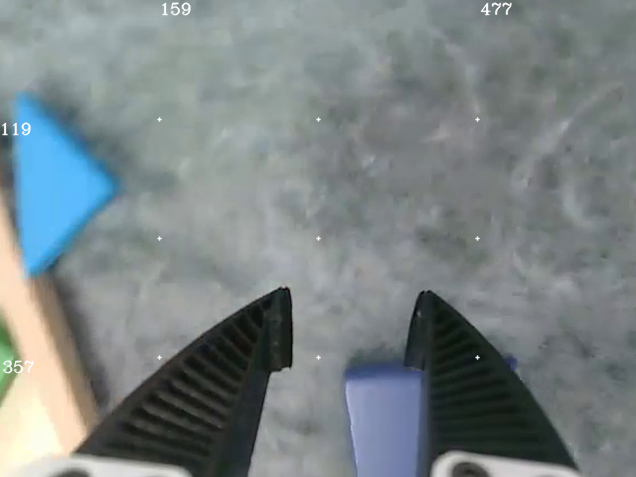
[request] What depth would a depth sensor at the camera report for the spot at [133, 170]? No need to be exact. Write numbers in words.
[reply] one hundred forty-two millimetres
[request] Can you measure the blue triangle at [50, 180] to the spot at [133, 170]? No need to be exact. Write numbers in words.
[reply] twenty-one millimetres
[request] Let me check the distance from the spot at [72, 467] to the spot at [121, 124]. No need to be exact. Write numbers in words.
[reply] ninety-three millimetres
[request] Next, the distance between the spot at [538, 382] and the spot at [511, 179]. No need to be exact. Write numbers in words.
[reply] sixty millimetres
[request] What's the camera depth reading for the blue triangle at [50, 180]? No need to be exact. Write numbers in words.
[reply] one hundred thirty-two millimetres
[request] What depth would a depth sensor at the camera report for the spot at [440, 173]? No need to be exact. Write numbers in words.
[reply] one hundred thirty-six millimetres
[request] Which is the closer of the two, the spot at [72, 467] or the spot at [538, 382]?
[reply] the spot at [72, 467]
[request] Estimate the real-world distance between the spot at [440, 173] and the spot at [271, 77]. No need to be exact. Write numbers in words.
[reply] fifty-one millimetres
